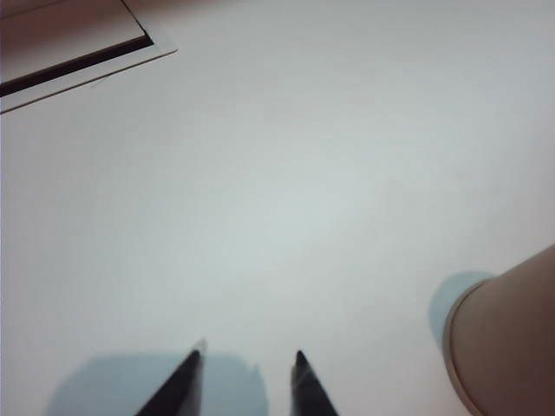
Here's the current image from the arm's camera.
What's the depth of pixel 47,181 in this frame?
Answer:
22.5 cm
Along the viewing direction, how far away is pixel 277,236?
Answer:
20.9 cm
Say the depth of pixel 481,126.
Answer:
25.3 cm
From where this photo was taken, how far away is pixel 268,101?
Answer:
26.2 cm
